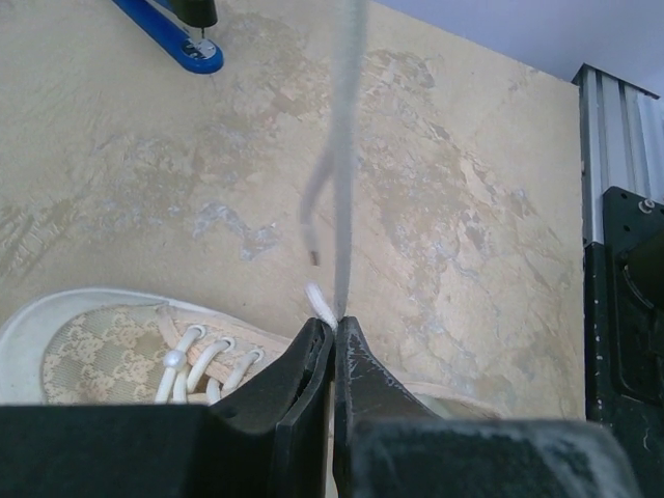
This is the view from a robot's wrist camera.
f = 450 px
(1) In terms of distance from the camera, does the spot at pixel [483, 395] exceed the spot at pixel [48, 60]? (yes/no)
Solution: No
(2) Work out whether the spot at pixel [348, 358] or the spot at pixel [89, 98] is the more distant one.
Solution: spot at pixel [89, 98]
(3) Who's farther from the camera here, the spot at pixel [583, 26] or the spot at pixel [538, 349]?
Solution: spot at pixel [583, 26]
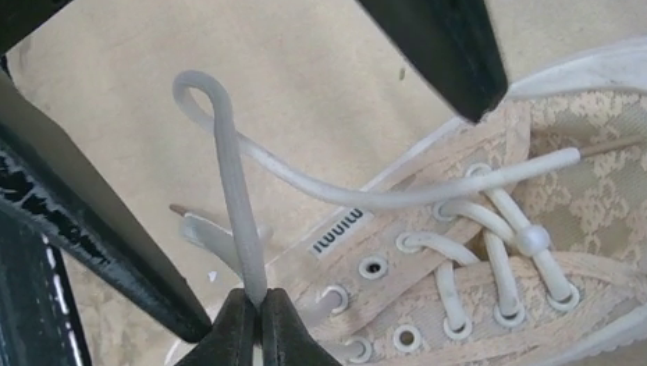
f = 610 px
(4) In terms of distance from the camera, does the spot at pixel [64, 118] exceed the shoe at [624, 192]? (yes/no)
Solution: Yes
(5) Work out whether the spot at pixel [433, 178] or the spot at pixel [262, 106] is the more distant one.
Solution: spot at pixel [262, 106]
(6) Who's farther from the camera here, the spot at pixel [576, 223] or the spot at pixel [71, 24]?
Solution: spot at pixel [71, 24]
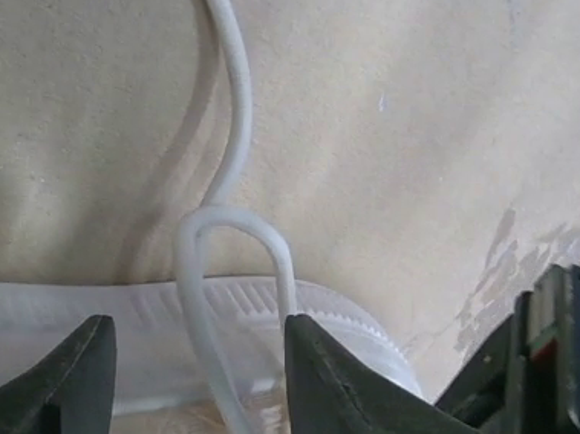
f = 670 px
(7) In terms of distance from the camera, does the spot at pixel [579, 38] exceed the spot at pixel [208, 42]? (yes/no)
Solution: Yes
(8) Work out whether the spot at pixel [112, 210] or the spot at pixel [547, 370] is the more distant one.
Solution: spot at pixel [112, 210]
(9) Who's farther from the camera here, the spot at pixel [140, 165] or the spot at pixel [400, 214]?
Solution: spot at pixel [400, 214]
